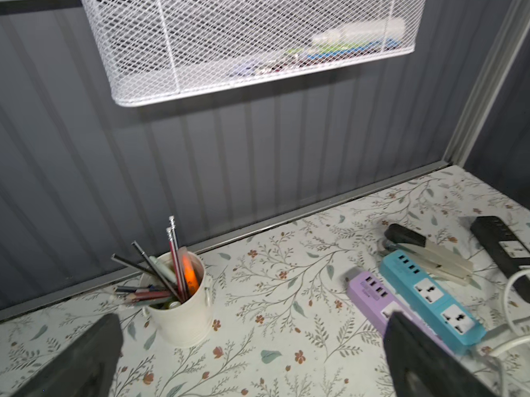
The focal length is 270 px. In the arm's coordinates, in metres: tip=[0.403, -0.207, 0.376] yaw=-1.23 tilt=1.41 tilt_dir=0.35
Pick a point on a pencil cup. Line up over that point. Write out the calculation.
Pencil cup: at (183, 309)
Going straight down, the gripper lands: below the image
Gap right in the image ≈ -0.111 m
Gap up in the image ≈ 0.148 m
Image right, in the arm's axes = (cos(yaw), sin(yaw)) = (cos(-1.23), sin(-1.23)) = (0.334, -0.942)
Image up, in the arm's axes = (-sin(yaw), cos(yaw)) = (0.942, 0.334)
Move = gap right × image right + gap up × image up = -0.111 × (0.334, -0.942) + 0.148 × (0.942, 0.334) = (0.102, 0.154) m
Target = tip + move = (0.403, -0.207) + (0.102, 0.154) = (0.505, -0.053) m
Distance to move = √(0.102² + 0.154²) = 0.185 m
Already lined up (within 0.02 m)? 0.185 ≥ 0.02, so no
